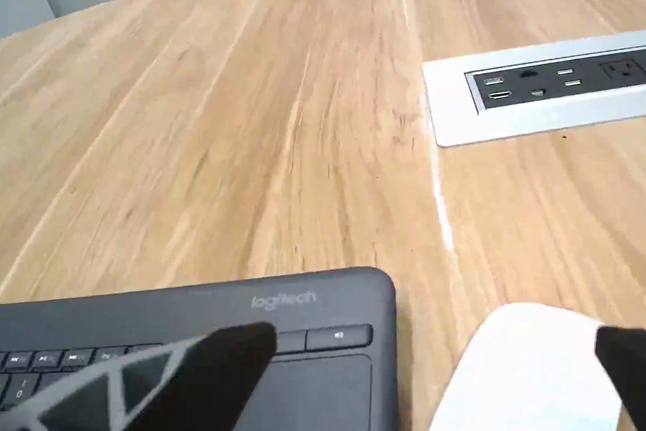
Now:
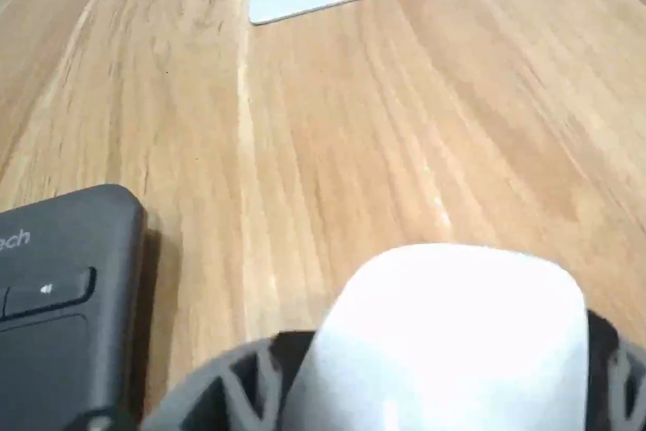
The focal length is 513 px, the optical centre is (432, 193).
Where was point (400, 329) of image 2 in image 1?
[580, 391]
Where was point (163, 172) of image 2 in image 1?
[388, 259]
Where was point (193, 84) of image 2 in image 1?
[400, 192]
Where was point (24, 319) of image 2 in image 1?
[322, 353]
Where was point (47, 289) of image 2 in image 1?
[339, 335]
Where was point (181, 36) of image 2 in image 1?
[383, 150]
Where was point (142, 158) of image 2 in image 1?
[370, 247]
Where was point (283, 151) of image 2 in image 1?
[476, 255]
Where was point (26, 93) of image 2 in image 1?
[257, 175]
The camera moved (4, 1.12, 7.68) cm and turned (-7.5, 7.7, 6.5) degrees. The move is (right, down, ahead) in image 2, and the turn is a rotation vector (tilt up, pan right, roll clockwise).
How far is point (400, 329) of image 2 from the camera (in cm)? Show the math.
Match in image 1: (580, 391)
Lens distortion: small
Without the rotation = (580, 391) rotated by (7.5, -7.7, -6.5) degrees = (520, 300)
Parallax in x = 520 - 400 = 120 px
Pixels from centre = 520 - 432 = 88 px
Depth = (focal length * move right - pixels from centre * move ahead) / parallax = (513 * 4 - 88 * 7.68) / 120 = (2052 - 675.84) / 120 = 1376.16 / 120 = 11.5 cm
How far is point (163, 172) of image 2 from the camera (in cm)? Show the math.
Match in image 1: (388, 259)
Lens distortion: too large to triangulate
Depth by eye ≈ 17.4 cm
